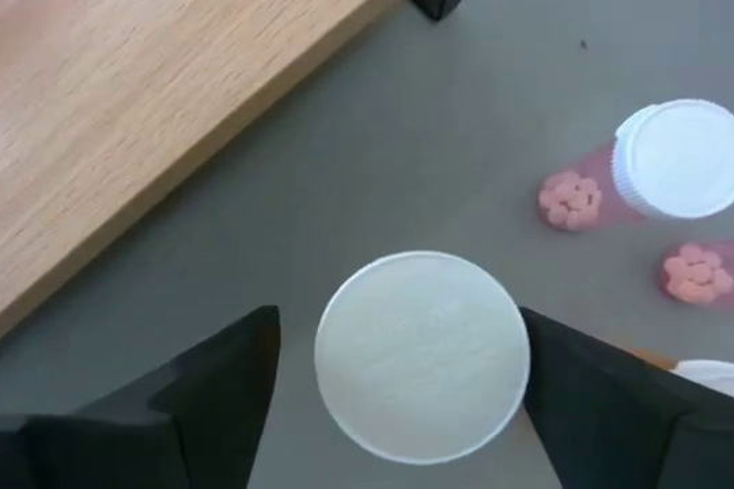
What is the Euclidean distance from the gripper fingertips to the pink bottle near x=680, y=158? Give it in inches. 2.9
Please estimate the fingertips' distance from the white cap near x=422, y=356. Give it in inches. 0.8
